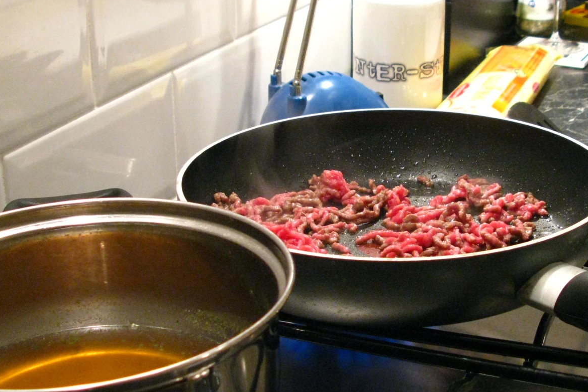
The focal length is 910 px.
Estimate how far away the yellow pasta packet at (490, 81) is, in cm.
119.9
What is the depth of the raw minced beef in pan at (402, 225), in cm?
76.6
